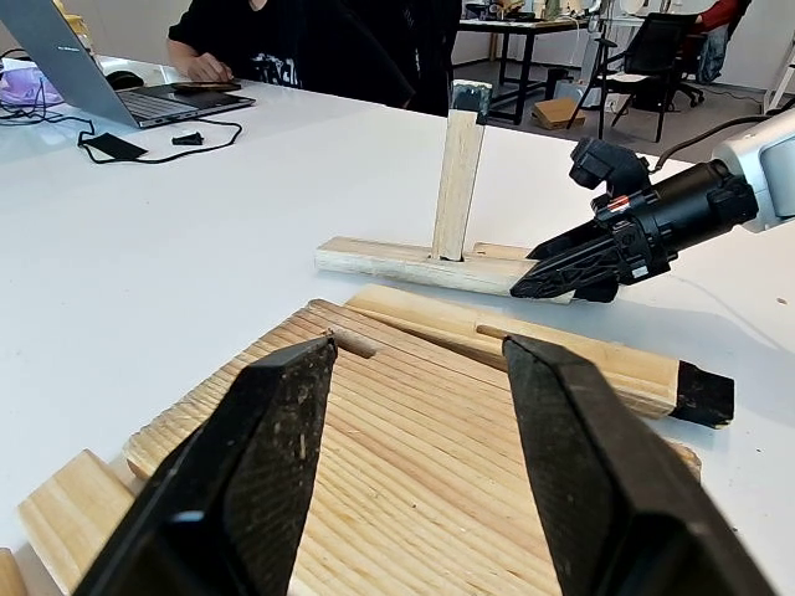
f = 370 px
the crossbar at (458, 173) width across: 0.025 m
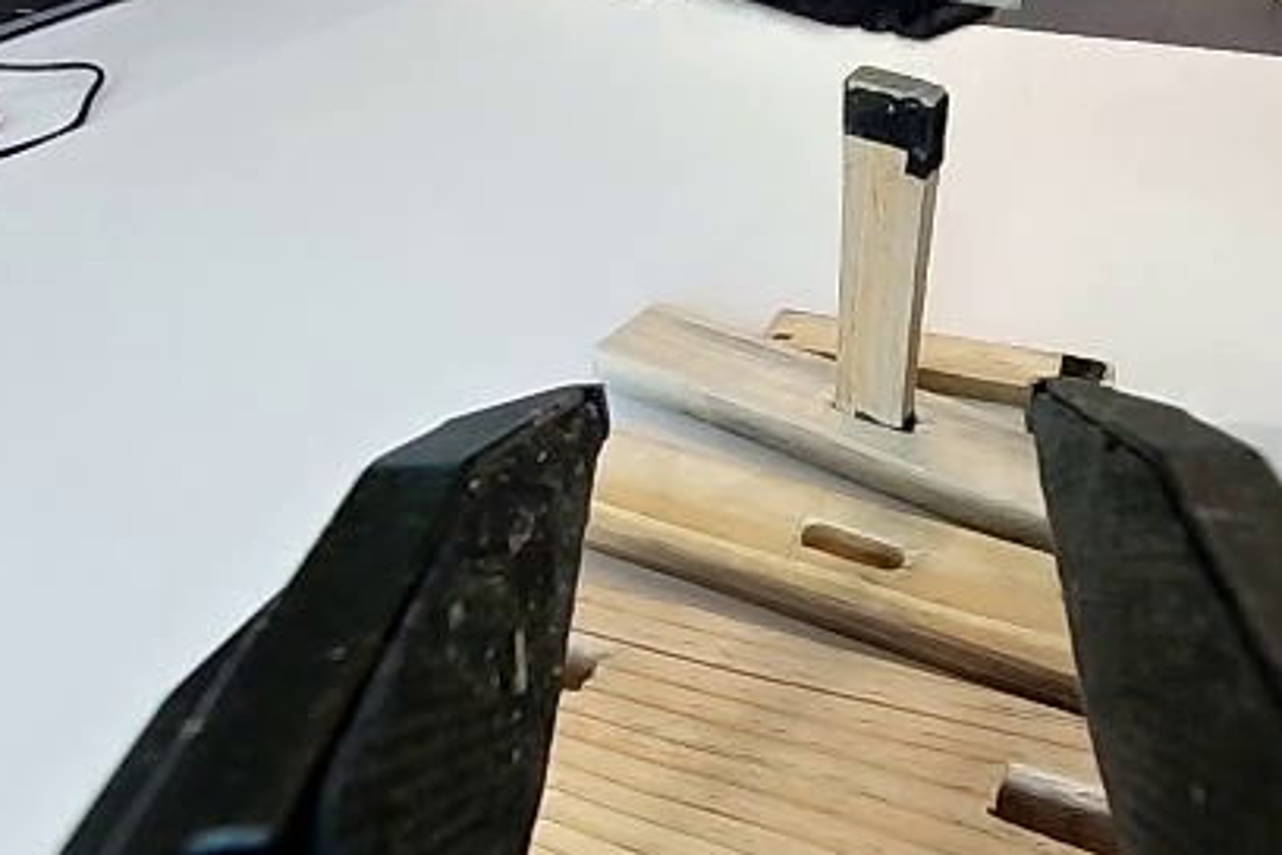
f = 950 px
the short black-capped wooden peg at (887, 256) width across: 0.025 m
